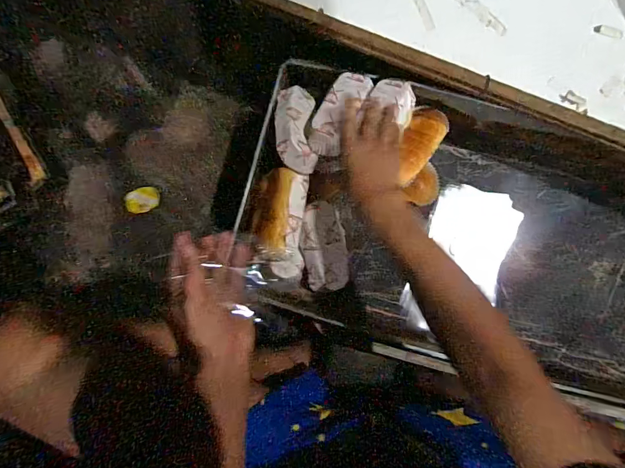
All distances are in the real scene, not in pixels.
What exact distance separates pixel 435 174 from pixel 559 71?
206 mm

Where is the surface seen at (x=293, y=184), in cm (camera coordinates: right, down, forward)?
(-2.6, -7.0, 54.0)

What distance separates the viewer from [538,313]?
60.3cm

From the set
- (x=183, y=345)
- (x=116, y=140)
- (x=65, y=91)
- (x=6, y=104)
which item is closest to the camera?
(x=6, y=104)

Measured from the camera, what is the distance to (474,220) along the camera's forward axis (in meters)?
0.623

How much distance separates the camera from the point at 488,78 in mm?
494

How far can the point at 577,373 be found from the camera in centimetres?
58.5

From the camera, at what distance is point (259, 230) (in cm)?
57.9

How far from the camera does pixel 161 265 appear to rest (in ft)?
1.436

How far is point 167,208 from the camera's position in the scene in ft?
1.500

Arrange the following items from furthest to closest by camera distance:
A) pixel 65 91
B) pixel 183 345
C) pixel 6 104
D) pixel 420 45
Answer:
pixel 420 45, pixel 183 345, pixel 65 91, pixel 6 104

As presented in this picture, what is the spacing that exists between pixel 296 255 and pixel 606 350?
52.9 cm

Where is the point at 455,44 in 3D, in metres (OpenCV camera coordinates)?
(0.191, -0.252, 0.504)

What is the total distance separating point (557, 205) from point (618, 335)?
23.5 centimetres

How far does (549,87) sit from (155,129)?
0.505 m

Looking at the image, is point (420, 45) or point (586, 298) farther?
point (586, 298)

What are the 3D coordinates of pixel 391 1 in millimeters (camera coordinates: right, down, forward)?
(109, -315, 521)

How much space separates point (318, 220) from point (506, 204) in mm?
317

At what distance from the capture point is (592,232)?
23.98 inches

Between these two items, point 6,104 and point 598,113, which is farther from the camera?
point 598,113

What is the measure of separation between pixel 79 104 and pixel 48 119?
4.1 cm

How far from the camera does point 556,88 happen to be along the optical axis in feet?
1.628

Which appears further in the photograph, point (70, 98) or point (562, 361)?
point (562, 361)
